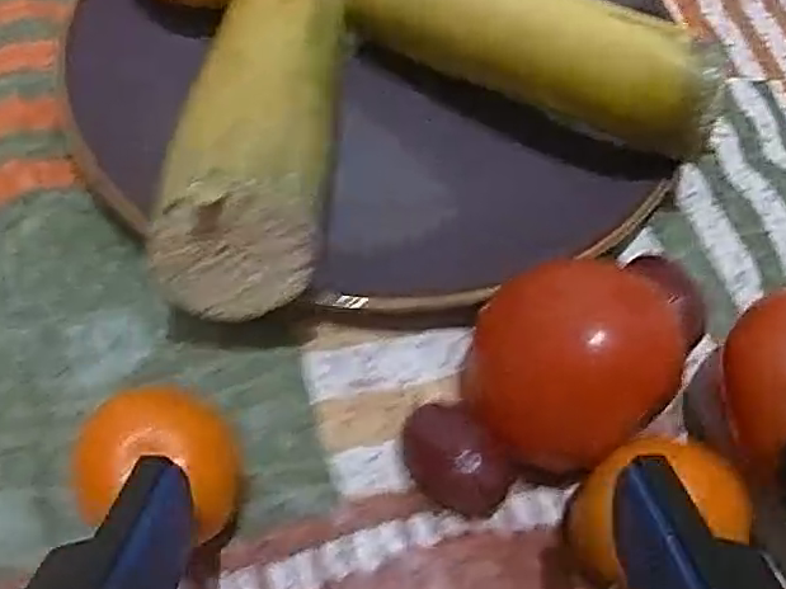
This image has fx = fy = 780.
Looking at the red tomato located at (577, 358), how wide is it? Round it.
5 cm
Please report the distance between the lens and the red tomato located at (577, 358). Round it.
15 cm
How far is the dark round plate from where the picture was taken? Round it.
21 cm
